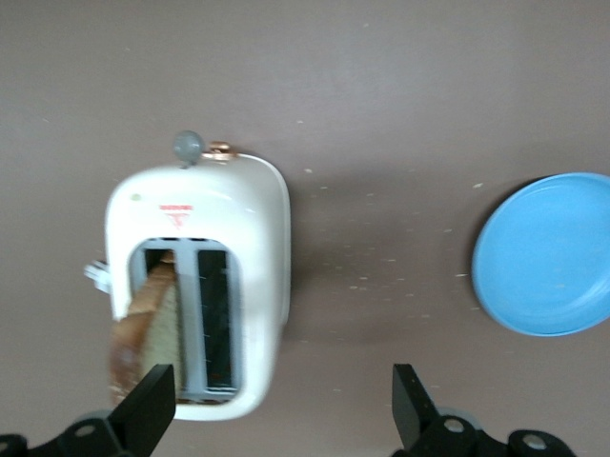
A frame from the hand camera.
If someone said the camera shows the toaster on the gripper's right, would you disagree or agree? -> disagree
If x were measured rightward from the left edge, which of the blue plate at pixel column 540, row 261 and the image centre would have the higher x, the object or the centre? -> the object
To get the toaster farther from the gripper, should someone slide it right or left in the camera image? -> left
